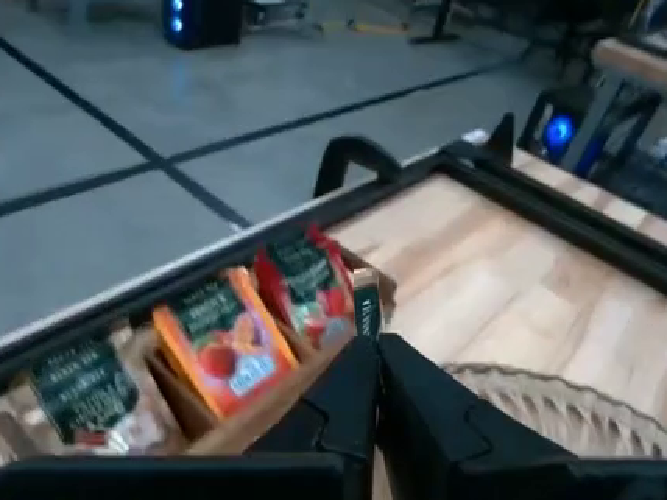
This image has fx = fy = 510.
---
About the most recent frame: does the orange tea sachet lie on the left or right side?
left
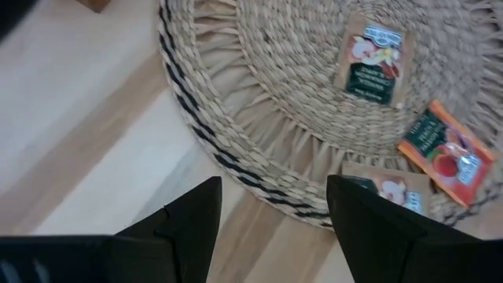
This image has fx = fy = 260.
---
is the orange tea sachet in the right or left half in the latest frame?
right
